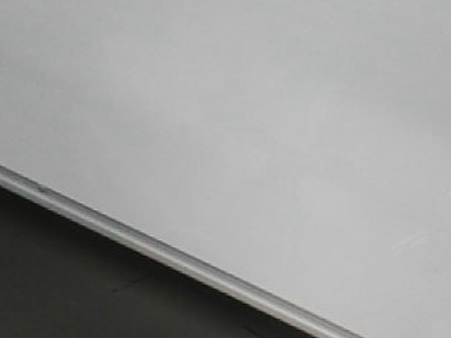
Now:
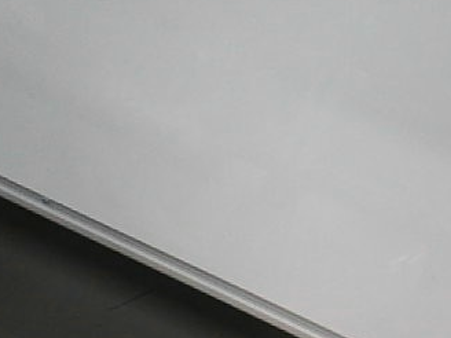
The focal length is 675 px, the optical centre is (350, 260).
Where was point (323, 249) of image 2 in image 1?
[324, 240]
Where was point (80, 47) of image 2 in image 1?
[76, 32]
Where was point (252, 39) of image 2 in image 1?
[251, 25]
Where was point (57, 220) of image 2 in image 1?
[54, 208]
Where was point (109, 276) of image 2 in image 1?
[109, 260]
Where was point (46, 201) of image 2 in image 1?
[43, 189]
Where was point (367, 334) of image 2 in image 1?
[368, 326]
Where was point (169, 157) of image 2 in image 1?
[168, 145]
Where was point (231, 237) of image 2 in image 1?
[231, 226]
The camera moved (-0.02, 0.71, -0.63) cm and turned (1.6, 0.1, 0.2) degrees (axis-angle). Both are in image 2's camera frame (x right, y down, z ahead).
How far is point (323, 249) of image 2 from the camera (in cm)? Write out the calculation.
Same point in image 1: (324, 240)
Lens distortion: small
Corrected for the turn = (324, 240) rotated by (-1.6, -0.1, -0.2) degrees = (323, 259)
Disparity in y = 259 - 249 = 10 px
Pixels from centre = 259 - 260 = -1 px
Depth = (focal length * move down - pixels from centre * move ahead) / disparity = (675 * 0.71 - (-1) * (-0.63)) / 10 = (479.25 - 0.63) / 10 = 478.62 / 10 = 47.9 cm
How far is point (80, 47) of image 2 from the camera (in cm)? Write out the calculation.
Same point in image 1: (76, 32)
Lens distortion: small
Corrected for the turn = (76, 32) rotated by (-1.6, -0.1, -0.2) degrees = (76, 54)
Disparity in y = 54 - 47 = 7 px, too small to triangulate
Depth ~ 46.7 cm
